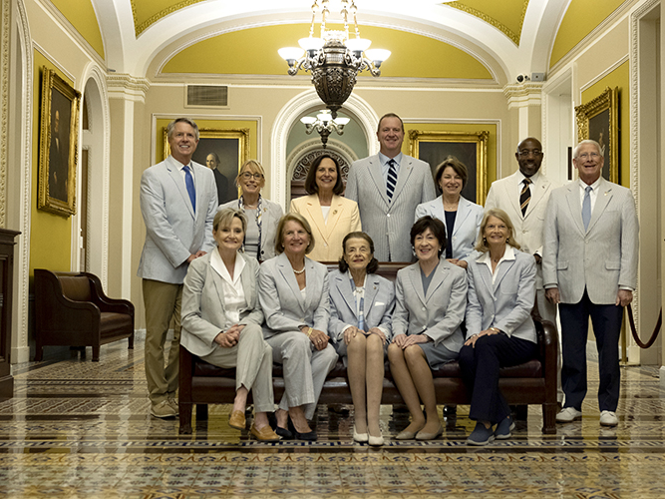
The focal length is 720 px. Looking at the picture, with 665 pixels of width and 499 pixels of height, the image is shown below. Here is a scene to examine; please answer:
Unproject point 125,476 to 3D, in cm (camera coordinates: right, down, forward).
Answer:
(-87, 96, 309)

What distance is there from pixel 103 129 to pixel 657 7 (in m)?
6.95

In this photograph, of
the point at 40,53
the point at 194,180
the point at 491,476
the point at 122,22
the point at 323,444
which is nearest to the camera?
the point at 491,476

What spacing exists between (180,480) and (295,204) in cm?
207

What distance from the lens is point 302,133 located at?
16.3 m

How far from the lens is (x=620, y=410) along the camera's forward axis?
4.62 metres

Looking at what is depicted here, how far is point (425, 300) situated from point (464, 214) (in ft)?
2.42

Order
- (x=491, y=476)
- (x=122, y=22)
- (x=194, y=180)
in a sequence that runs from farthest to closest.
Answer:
1. (x=122, y=22)
2. (x=194, y=180)
3. (x=491, y=476)

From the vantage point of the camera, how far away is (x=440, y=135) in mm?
10500

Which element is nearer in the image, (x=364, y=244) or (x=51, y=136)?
(x=364, y=244)

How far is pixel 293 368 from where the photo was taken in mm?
3728

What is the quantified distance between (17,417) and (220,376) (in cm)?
142

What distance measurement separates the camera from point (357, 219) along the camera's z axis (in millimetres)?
4536

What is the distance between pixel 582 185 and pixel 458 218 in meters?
0.76

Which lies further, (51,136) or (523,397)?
(51,136)

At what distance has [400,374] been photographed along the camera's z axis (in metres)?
3.74

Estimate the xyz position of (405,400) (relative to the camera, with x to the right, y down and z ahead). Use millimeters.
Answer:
(380, 789, 3772)

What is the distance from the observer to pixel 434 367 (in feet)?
12.7

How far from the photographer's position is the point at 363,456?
3.42m

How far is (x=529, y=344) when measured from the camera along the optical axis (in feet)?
12.7

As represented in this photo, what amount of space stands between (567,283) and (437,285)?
88cm

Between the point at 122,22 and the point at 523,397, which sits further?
the point at 122,22

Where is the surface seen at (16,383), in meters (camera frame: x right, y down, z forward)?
(-2.52, 1.07, 5.88)
